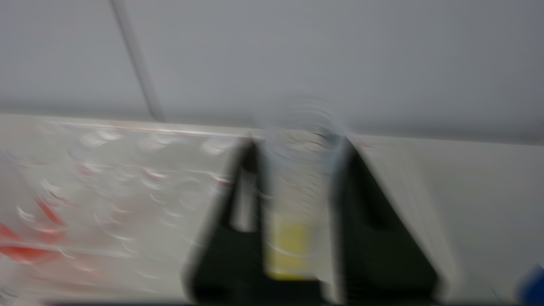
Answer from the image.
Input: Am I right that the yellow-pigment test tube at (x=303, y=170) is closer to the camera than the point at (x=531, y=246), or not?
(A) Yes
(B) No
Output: (A)
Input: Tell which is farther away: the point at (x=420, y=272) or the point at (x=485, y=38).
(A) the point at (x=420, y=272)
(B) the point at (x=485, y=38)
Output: (B)
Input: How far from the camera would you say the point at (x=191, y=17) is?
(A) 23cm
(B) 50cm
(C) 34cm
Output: (A)
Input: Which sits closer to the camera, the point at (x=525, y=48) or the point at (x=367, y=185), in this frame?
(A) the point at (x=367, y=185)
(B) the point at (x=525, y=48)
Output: (A)
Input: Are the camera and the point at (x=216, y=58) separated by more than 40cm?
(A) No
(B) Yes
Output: (A)
